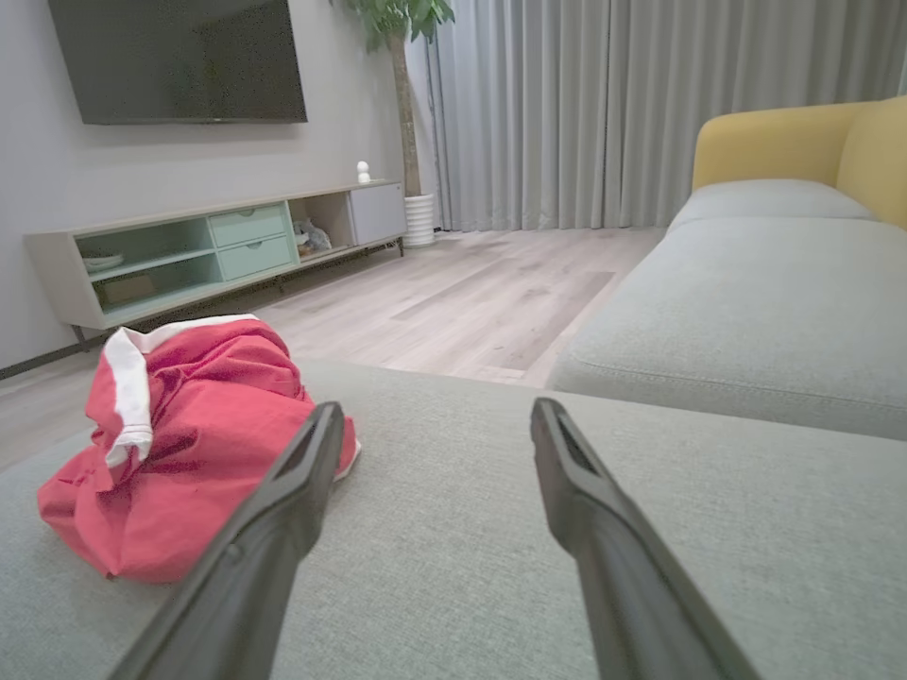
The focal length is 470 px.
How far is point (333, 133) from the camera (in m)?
2.897
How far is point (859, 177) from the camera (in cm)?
158.0
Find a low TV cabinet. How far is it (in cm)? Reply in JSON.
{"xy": [222, 246], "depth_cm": 203.3}
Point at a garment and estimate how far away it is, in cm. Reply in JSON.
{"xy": [195, 435], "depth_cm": 28.1}
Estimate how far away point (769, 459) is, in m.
0.304
